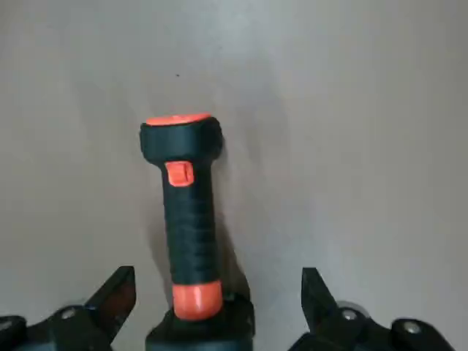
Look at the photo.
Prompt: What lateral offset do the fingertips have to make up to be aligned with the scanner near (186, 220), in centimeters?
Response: 2.2 centimeters to the left.

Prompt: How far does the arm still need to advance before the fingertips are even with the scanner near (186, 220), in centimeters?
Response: 2.0 centimeters.

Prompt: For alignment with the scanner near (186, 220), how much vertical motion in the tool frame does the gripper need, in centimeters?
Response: 2.3 centimeters up.

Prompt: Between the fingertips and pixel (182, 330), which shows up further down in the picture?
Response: Pixel (182, 330).

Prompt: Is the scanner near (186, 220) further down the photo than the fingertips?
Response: No.

